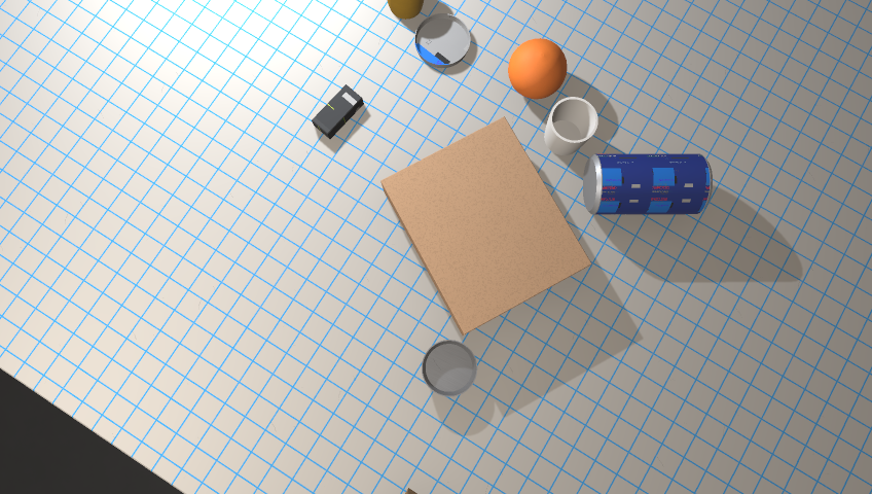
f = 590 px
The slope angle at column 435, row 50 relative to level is 0°.
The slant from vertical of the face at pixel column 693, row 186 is 69°.
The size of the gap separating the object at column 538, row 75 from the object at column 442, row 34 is 55 millimetres.
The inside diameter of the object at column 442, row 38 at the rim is 64 millimetres.
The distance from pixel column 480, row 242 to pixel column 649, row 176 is 188 millimetres.
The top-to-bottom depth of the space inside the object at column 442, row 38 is 8 millimetres.
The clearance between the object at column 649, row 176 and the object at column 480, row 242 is 34 millimetres.
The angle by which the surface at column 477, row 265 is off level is 0°.
